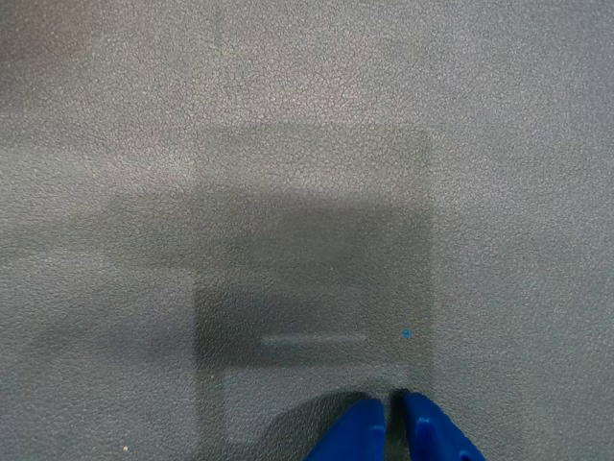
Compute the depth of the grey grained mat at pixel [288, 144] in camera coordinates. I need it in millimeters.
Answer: The camera is 76 mm from the grey grained mat at pixel [288, 144].
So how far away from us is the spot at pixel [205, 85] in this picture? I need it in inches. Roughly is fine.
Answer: I'd estimate 3 in.
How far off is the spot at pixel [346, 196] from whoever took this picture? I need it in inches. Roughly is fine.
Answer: Its depth is about 3 in.
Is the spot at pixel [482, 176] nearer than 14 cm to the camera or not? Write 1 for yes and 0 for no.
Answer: 1
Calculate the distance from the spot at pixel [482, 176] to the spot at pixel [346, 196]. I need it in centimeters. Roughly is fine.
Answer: Roughly 3 cm.
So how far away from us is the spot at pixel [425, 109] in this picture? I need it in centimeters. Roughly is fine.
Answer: 8 cm from the camera.
